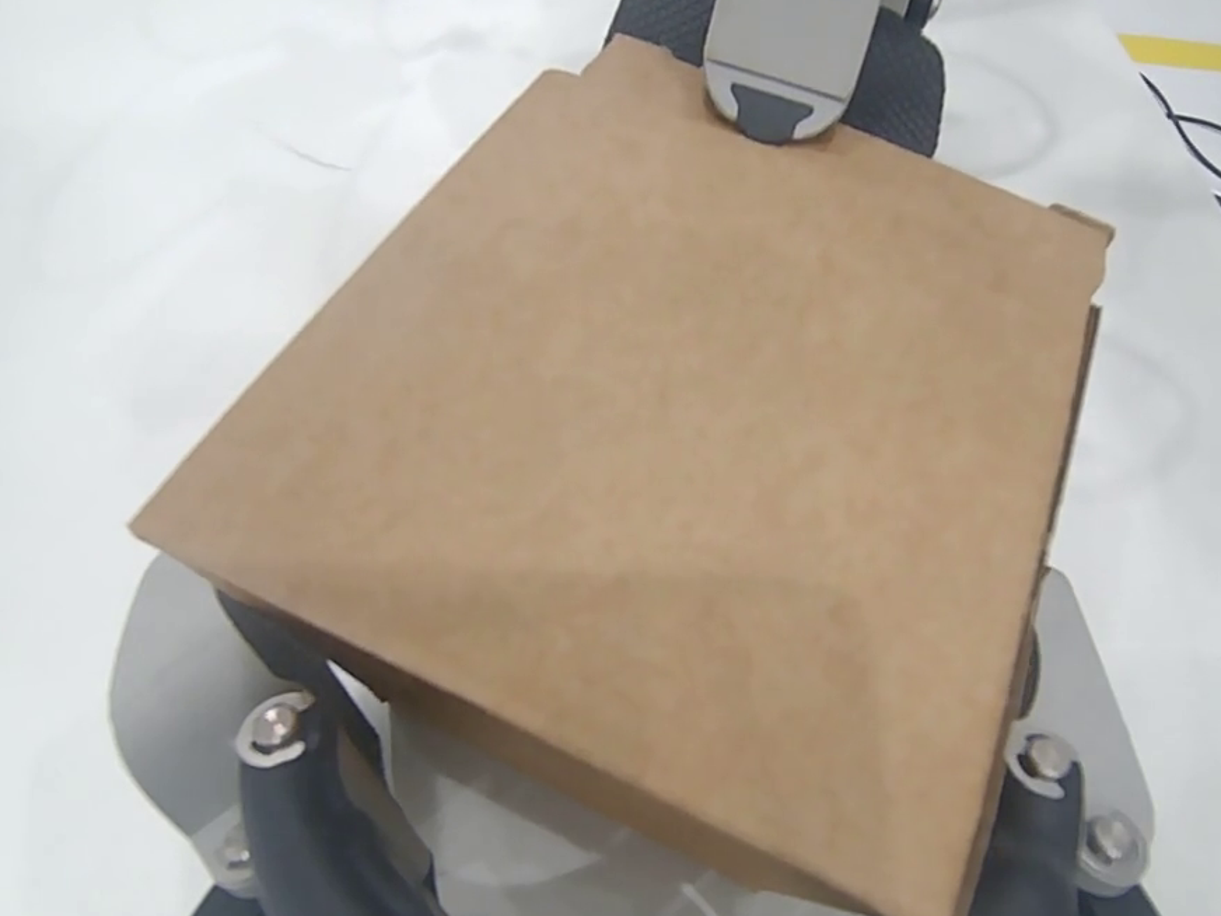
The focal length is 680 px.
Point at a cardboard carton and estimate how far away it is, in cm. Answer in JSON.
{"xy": [660, 462], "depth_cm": 8.3}
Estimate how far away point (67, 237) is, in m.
0.165
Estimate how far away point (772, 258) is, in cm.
9.6
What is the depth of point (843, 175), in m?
0.102
